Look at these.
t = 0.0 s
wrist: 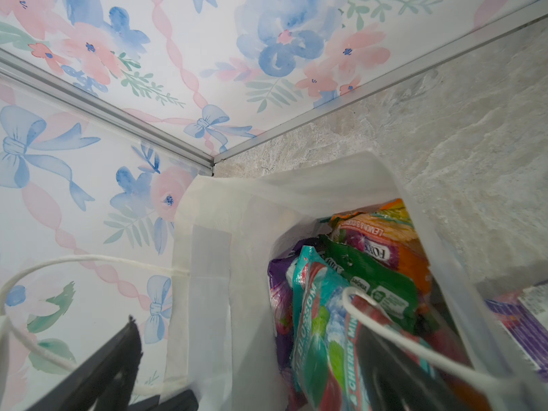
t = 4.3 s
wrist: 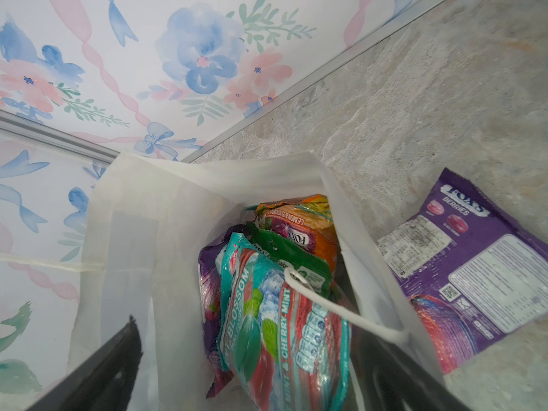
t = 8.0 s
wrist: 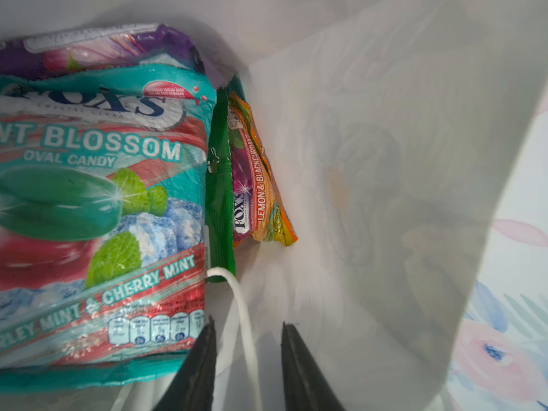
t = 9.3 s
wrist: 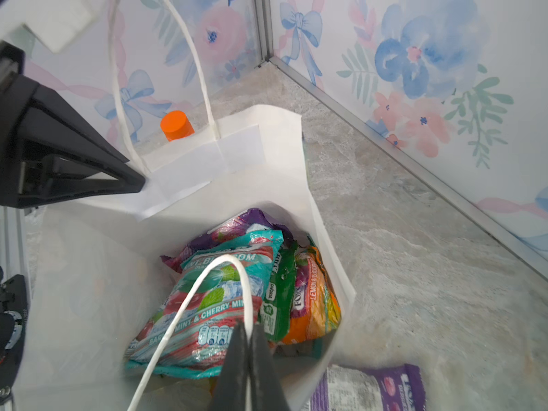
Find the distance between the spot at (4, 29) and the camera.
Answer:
The spot at (4, 29) sits 8.1 cm from the camera.
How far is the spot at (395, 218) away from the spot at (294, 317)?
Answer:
The distance from the spot at (395, 218) to the spot at (294, 317) is 28.2 cm.
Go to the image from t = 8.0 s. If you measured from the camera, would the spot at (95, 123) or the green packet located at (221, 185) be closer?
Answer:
Between the spot at (95, 123) and the green packet located at (221, 185), the one closer to the camera is the spot at (95, 123).
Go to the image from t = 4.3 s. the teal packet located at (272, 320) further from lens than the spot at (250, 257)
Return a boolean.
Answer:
false
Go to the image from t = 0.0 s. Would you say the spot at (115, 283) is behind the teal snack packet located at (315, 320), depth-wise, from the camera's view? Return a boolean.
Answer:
true
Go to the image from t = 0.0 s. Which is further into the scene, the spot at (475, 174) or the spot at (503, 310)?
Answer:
Between the spot at (475, 174) and the spot at (503, 310), the one lying at greater depth is the spot at (475, 174).
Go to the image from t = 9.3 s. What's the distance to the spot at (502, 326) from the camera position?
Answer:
From where the picture was taken, the spot at (502, 326) is about 33.2 cm away.
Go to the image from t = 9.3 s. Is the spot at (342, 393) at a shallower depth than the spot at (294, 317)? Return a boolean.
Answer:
false
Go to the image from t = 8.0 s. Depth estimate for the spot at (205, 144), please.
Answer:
The spot at (205, 144) appears at a camera distance of 13.3 cm.
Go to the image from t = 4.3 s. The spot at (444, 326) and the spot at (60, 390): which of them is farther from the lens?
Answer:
Of the spot at (444, 326) and the spot at (60, 390), the more remote from the camera is the spot at (444, 326).
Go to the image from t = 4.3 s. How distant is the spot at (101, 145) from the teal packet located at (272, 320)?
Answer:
A straight line from the teal packet located at (272, 320) to the spot at (101, 145) would be 64.6 cm long.
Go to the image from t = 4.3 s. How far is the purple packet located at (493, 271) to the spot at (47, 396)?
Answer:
The actual distance between the purple packet located at (493, 271) and the spot at (47, 396) is close to 30.4 cm.
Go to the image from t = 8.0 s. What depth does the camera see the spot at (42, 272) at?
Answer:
Looking through the camera, the spot at (42, 272) is about 8.7 cm away.
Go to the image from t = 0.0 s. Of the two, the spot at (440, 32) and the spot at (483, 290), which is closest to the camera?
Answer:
Comparing the spot at (440, 32) with the spot at (483, 290), the nearer to the camera is the spot at (483, 290).
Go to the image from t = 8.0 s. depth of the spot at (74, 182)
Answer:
Judging by eye, the spot at (74, 182) is 9.6 cm from the camera.
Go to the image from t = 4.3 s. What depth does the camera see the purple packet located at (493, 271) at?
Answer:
The image puts the purple packet located at (493, 271) at a depth of 22.6 cm.
